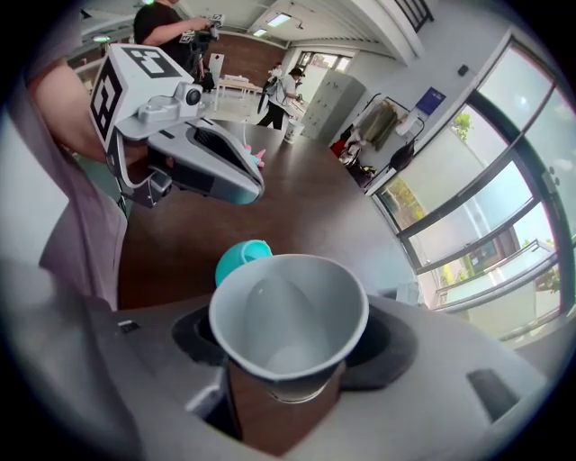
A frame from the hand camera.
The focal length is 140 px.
1. Depth reading at the point at (397, 212) (cm)?
209.2 cm.
2. Determine the additional camera distance of the point at (310, 105) over the point at (309, 183). Report lengths in cm.
214.1 cm.
3. Distance of the point at (298, 188) from the lens (cm)?
40.4 cm.
4. In terms of distance to the camera, which is greater: the point at (364, 146) or the point at (328, 223)?
The point at (364, 146).
5. Along the viewing direction, how far away is the point at (172, 215) (cm)?
22.0 cm.
